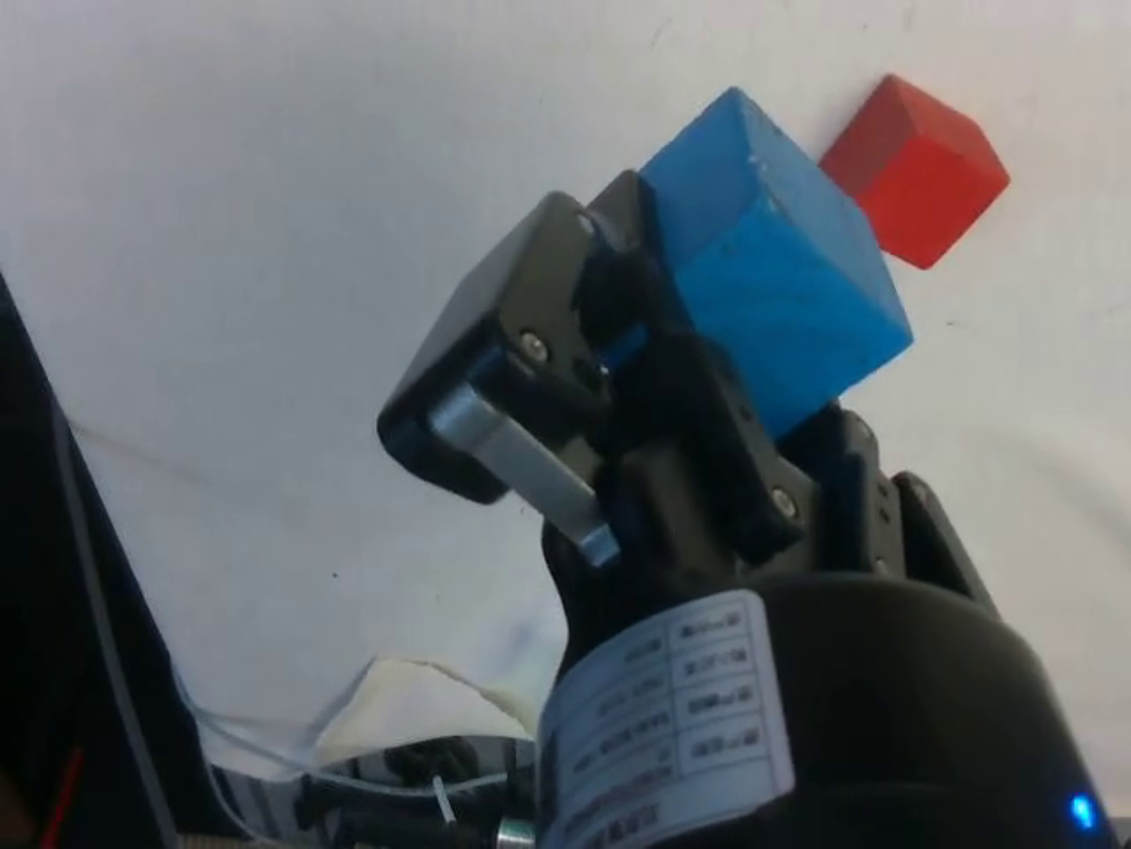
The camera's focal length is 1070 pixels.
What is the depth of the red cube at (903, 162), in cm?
44.5
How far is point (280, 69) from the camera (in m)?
0.449
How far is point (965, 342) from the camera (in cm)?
54.3
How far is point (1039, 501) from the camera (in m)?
0.620
